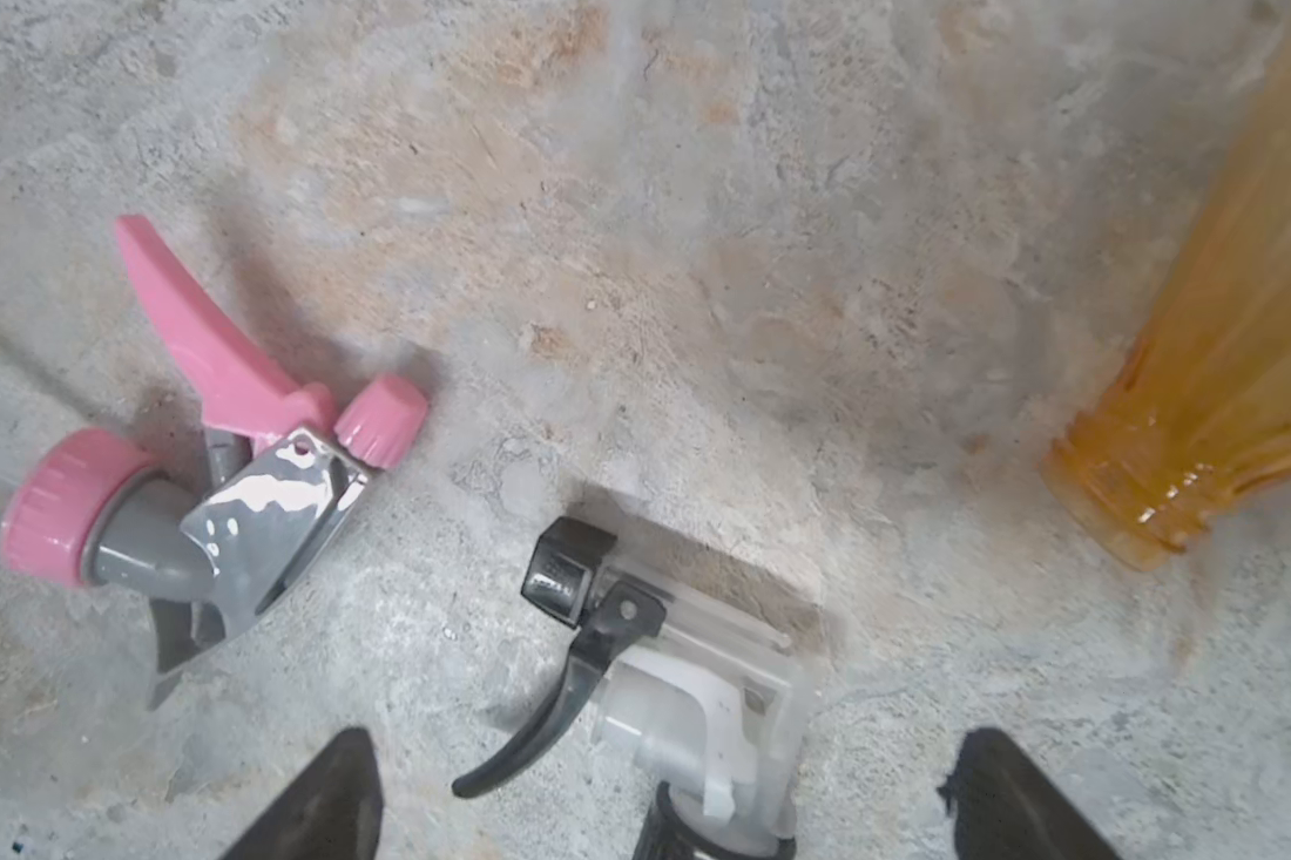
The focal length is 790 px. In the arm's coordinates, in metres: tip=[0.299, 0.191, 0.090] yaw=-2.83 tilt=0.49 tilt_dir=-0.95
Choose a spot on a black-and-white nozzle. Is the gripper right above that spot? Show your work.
Black-and-white nozzle: at (697, 725)
Spot straight below the gripper: (729, 562)
Offset right in the picture ≈ -0.005 m
Offset up in the picture ≈ -0.029 m
Picture right, in the arm's axes = (cos(yaw), sin(yaw)) = (cos(-2.83), sin(-2.83)) = (-0.952, -0.307)
Picture up, in the arm's axes = (-sin(yaw), cos(yaw)) = (0.307, -0.952)
Move = offset right × picture right + offset up × picture up = -0.005 × (-0.952, -0.307) + (-0.029) × (0.307, -0.952) = (-0.004, 0.029) m
New position = tip + move = (0.299, 0.191) + (-0.004, 0.029) = (0.295, 0.220) m
Length of the move = √((-0.004)² + 0.029²) = 0.029 m
Lined up (within 0.02 m)? 0.029 ≥ 0.02, so no
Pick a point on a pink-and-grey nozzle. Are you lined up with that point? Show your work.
Pink-and-grey nozzle: at (265, 521)
Spot straight below the gripper: (729, 562)
Offset right in the picture ≈ -0.100 m
Offset up in the picture ≈ 0.008 m
Picture right, in the arm's axes = (cos(yaw), sin(yaw)) = (cos(-2.83), sin(-2.83)) = (-0.952, -0.307)
Picture up, in the arm's axes = (-sin(yaw), cos(yaw)) = (0.307, -0.952)
Move = offset right × picture right + offset up × picture up = -0.100 × (-0.952, -0.307) + 0.008 × (0.307, -0.952) = (0.098, 0.023) m
New position = tip + move = (0.299, 0.191) + (0.098, 0.023) = (0.397, 0.214) m
Length of the move = √(0.098² + 0.023²) = 0.101 m
Lined up (within 0.02 m)? 0.101 ≥ 0.02, so no
